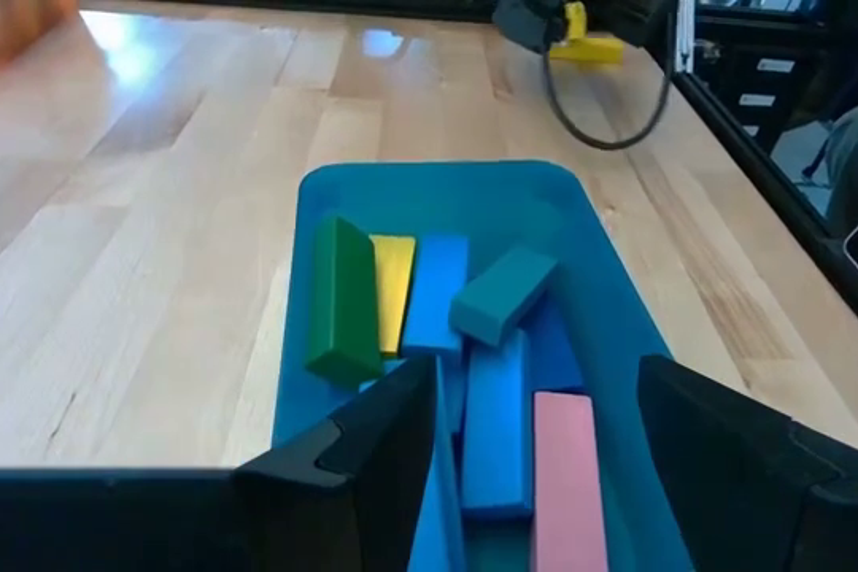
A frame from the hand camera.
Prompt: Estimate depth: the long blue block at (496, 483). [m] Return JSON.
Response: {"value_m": 0.178}

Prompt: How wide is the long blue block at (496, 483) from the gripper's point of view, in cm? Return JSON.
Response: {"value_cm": 2.4}

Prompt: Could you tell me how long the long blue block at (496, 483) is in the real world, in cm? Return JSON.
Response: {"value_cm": 6.5}

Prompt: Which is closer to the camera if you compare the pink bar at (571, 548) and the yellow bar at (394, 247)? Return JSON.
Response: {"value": "pink bar"}

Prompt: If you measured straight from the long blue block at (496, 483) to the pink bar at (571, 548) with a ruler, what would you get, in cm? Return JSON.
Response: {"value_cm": 3.2}

